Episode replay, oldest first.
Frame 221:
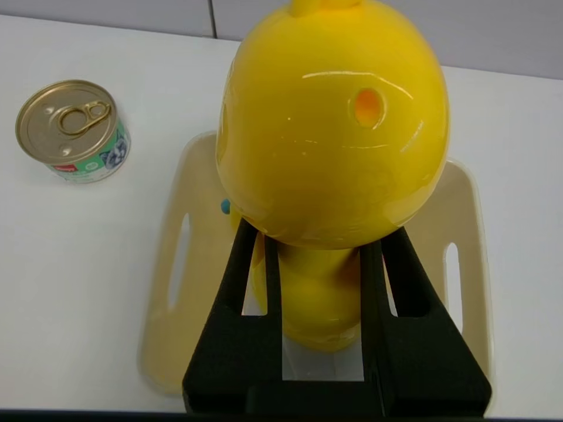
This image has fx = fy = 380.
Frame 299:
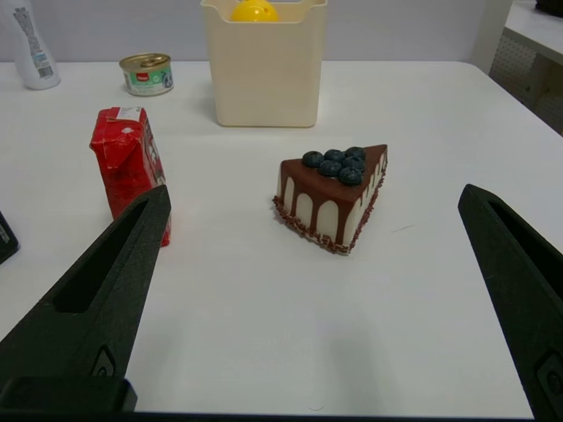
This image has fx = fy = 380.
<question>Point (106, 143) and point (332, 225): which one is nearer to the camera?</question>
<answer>point (106, 143)</answer>
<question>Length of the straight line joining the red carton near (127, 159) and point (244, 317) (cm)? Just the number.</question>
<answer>11.8</answer>
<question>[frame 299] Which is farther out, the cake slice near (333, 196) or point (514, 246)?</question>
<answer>cake slice near (333, 196)</answer>
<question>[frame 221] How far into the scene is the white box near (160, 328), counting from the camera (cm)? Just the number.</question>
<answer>25.2</answer>
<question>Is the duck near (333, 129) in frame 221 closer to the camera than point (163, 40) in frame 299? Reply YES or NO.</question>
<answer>YES</answer>
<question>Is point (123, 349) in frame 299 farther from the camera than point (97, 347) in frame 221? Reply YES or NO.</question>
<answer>NO</answer>
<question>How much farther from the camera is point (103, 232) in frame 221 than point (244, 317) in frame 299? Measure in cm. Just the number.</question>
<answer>4.5</answer>
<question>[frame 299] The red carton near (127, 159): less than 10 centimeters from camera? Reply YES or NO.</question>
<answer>NO</answer>
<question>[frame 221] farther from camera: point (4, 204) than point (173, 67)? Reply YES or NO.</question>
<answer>NO</answer>
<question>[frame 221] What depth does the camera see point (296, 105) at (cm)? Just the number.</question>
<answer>7.4</answer>
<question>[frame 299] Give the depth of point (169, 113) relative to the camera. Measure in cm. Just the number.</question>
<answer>45.9</answer>
